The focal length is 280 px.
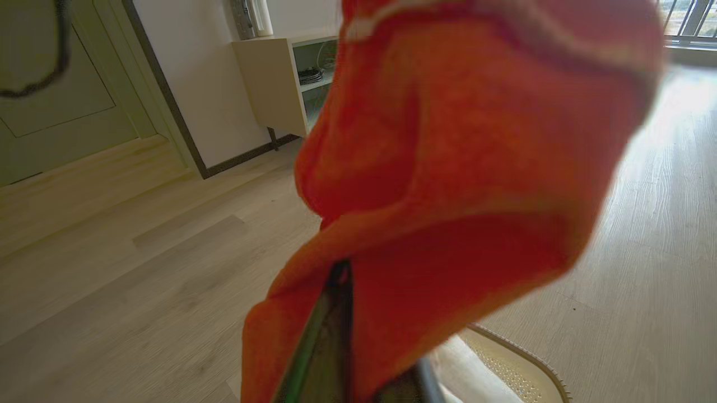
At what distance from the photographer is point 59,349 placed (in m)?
0.631

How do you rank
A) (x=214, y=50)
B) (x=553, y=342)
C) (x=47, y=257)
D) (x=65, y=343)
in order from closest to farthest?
(x=553, y=342) < (x=65, y=343) < (x=47, y=257) < (x=214, y=50)

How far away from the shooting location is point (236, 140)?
1.357m

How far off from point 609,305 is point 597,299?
23 mm

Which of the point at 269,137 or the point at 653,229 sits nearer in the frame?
the point at 653,229

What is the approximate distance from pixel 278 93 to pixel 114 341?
0.956 metres

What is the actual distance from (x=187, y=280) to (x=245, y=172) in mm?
623

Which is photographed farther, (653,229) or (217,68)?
(217,68)

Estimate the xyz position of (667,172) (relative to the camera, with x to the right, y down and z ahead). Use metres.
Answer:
(1.180, -0.107, 1.003)

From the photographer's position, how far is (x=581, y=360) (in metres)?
0.518

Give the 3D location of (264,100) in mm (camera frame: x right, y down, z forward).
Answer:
(-416, -444, 1226)

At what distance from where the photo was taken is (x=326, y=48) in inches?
54.13

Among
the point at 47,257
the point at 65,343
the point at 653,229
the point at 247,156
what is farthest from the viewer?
the point at 247,156

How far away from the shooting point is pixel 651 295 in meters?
0.613

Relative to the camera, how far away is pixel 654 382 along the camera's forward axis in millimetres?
471

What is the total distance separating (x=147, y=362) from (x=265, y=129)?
109.8 cm

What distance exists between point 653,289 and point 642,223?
10.80 inches

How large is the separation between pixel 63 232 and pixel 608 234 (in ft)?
6.152

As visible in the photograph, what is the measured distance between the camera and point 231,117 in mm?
1300

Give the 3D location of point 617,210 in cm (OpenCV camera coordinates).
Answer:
(82.2, 3.4, 85.3)

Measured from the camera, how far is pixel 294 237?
2.891ft

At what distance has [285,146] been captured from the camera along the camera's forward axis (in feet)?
4.874
